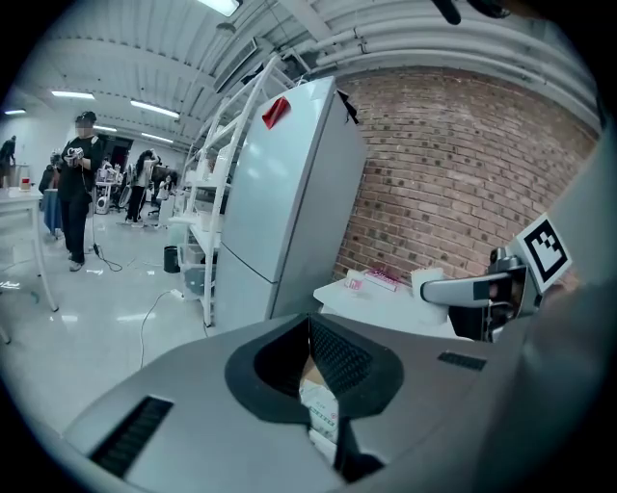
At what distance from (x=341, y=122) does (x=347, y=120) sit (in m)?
0.053

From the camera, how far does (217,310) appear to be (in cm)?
84.0

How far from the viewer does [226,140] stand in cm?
98.8

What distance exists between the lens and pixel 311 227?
1.955 ft

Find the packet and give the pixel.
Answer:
[322,409]

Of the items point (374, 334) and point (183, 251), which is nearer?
point (374, 334)

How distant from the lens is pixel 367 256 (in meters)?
0.881

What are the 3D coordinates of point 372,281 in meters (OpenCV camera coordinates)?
(0.303, 0.174, 0.637)

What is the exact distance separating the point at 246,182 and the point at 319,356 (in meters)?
0.714

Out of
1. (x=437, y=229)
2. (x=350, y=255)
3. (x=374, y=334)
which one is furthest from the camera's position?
(x=350, y=255)

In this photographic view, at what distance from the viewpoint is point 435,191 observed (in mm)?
648

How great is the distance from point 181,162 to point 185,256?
16.375ft

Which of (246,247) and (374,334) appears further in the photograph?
(246,247)

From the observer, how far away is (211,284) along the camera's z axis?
0.848m

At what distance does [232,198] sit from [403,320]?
34.96 inches

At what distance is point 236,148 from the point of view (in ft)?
2.402

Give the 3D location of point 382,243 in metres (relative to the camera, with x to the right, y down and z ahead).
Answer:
(0.454, -0.009, 0.831)

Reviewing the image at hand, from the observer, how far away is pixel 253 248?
1.873ft
